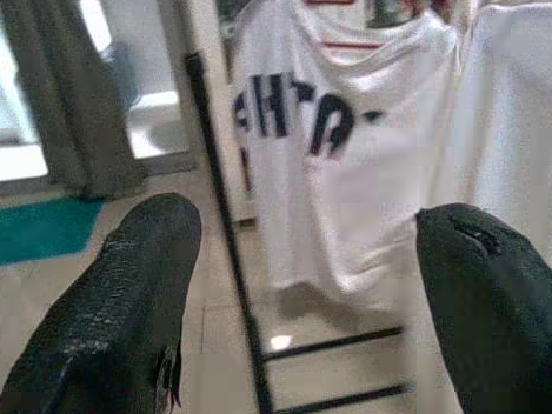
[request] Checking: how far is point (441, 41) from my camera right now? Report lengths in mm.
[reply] I'd say 554 mm.
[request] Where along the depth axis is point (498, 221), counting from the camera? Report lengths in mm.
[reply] About 86 mm.
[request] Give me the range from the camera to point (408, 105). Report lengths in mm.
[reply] Its depth is about 612 mm.
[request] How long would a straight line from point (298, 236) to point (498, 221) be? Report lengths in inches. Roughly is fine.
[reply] The distance is about 30 in.
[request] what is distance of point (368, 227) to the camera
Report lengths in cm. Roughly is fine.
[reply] 75 cm, roughly.
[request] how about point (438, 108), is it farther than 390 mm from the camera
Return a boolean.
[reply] true
